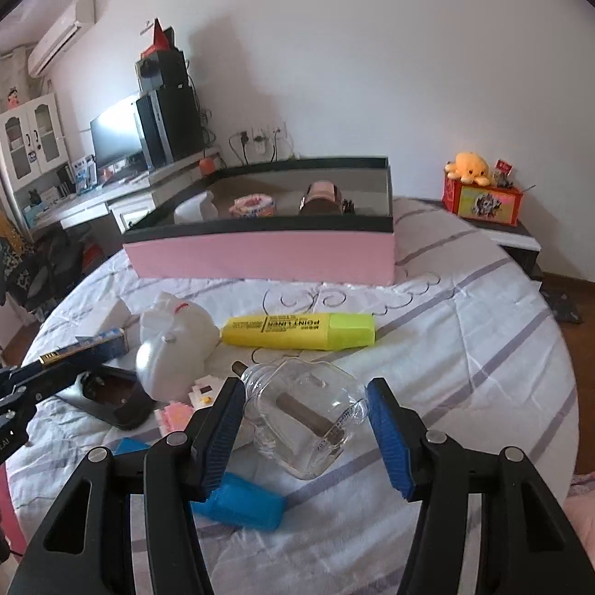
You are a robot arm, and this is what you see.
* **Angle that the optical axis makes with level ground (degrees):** 38°
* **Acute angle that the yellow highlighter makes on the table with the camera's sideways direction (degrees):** 9°
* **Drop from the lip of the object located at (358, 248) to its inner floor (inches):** 1.7 in
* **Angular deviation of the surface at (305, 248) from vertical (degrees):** 2°
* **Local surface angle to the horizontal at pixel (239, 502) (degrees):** 7°
